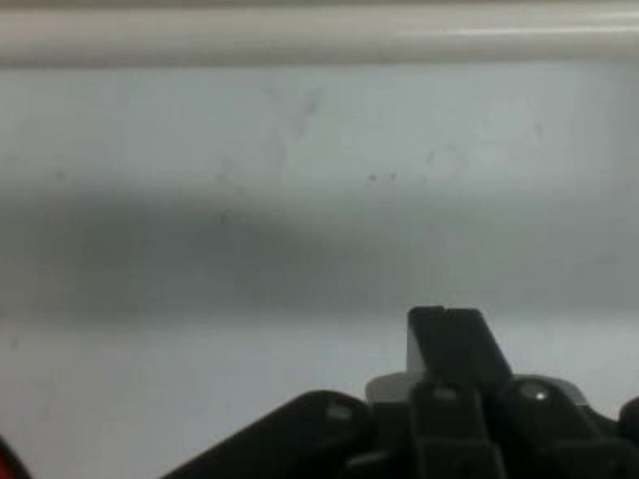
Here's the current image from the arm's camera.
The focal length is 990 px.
- Give me the depth of the surface at (618, 267). Measure in centimetres.
- 37.7 centimetres.
- Estimate depth: the surface at (134, 468). Measure in centimetres.
- 36.2 centimetres.
- Can you tell how far the surface at (571, 268) is from the camera in centimetres?
- 37.6 centimetres.
- Is the surface at (138, 79) nearer the camera than the surface at (397, 453), or is it the reverse?
- The surface at (397, 453).
- what depth is the surface at (597, 283) at
Measure in centimetres.
- 37.6 centimetres.
- If I'm looking through this camera, how far away is the surface at (518, 353) in centimetres?
- 37.3 centimetres.
